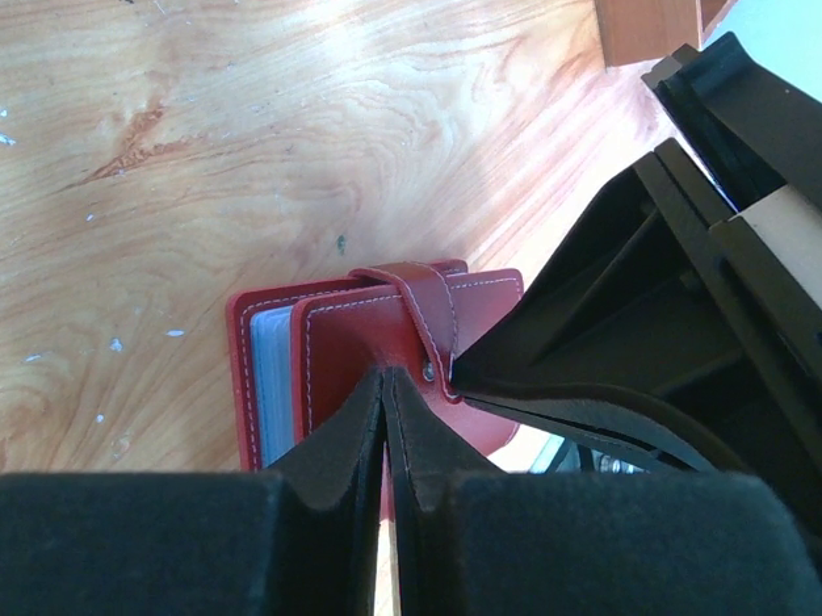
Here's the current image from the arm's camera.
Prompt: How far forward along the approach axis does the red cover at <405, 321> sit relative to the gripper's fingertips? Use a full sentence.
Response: Ignoring sideways offset, the red cover at <405, 321> is ahead of the fingertips along the gripper's axis by 1.7 cm.

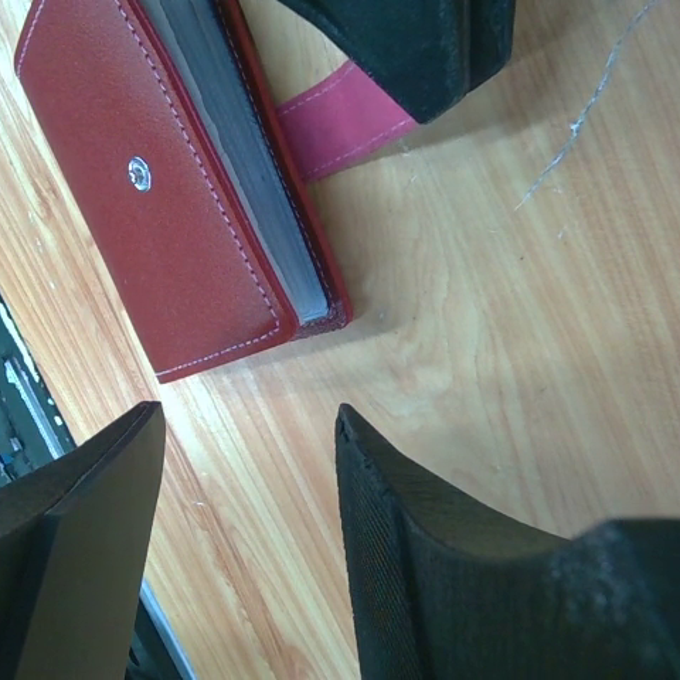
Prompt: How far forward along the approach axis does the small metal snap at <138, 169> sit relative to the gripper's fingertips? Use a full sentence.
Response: Ignoring sideways offset, the small metal snap at <138, 169> is ahead of the fingertips along the gripper's axis by 4.9 cm.

